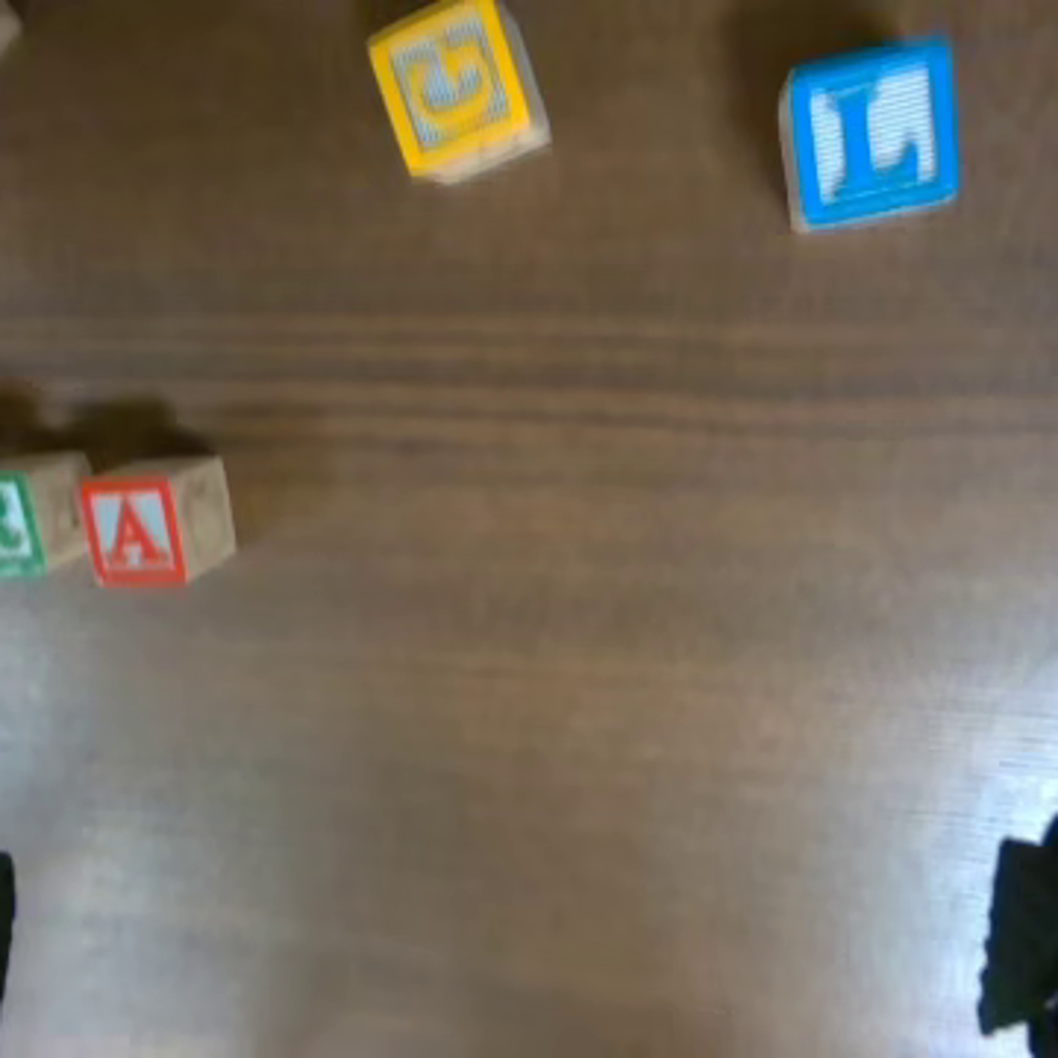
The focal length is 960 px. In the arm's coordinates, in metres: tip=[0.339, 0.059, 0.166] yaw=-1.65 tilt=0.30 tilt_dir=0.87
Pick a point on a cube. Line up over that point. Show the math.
Cube: at (865, 107)
Where the gripper would land: (613, 498)
Gap right in the picture ~ 0.051 m
Gap up in the picture ~ 0.092 m
Picture right, in the arm's axes = (cos(yaw), sin(yaw)) = (cos(-1.65), sin(-1.65)) = (-0.079, -0.997)
Picture up, in the arm's axes = (-sin(yaw), cos(yaw)) = (0.997, -0.079)
Move = gap right * picture right + gap up * picture up = 0.051 * (-0.079, -0.997) + 0.092 * (0.997, -0.079) = (0.088, -0.058) m
New position = tip + move = (0.339, 0.059) + (0.088, -0.058) = (0.427, 0.001) m
Distance to move = sqrt(0.088**2 + (-0.058)**2) = 0.105 m
Lined up to begin with (within 0.02 m)? 0.105 >= 0.02, so no
